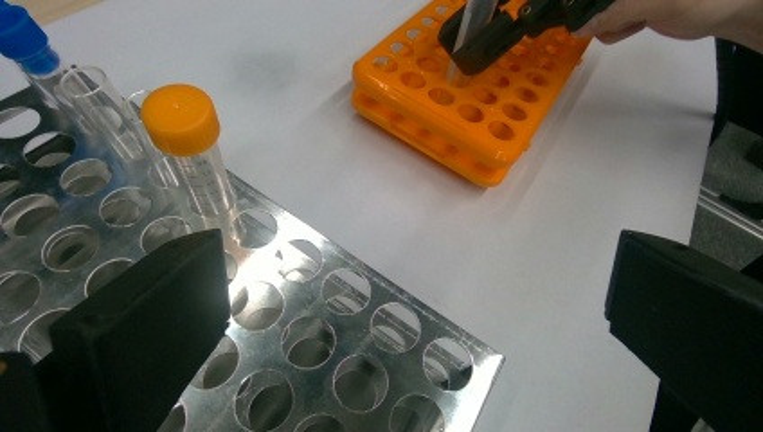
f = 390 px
Quick check: width of the orange screw cap at pixel [179, 114] in mm? 20
Which is at a greater distance from the camera, the orange screw cap at pixel [179, 114] or the orange rack at pixel [470, 125]? orange rack
